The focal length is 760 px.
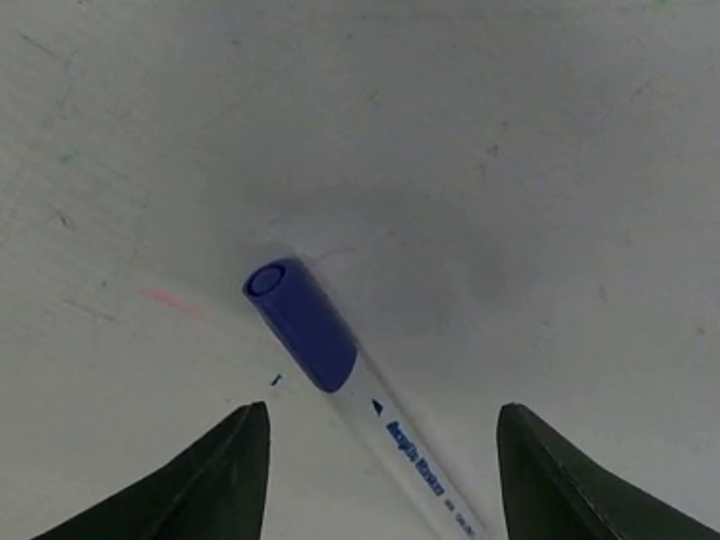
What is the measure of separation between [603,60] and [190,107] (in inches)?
2.98

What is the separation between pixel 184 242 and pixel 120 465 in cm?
8.4

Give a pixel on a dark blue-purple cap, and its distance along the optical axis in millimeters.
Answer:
(298, 323), 160 millimeters

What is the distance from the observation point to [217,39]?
0.427 feet

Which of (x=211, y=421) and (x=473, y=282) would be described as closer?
(x=473, y=282)

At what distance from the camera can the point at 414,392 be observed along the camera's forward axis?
195 millimetres

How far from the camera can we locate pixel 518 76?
0.136m

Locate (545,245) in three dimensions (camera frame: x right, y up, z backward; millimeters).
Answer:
(40, 5, -164)

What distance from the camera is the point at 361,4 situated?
127mm

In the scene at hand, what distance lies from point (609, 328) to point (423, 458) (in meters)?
0.065

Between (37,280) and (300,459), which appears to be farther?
(300,459)

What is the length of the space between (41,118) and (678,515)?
122mm

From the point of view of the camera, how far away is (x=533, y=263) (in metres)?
0.167

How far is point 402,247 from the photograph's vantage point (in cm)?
16.3

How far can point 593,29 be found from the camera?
131mm

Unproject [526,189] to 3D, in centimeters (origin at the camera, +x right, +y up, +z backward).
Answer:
(3.4, 1.6, -15.4)

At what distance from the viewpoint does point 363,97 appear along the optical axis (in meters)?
0.138

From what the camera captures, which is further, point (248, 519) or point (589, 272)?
point (589, 272)
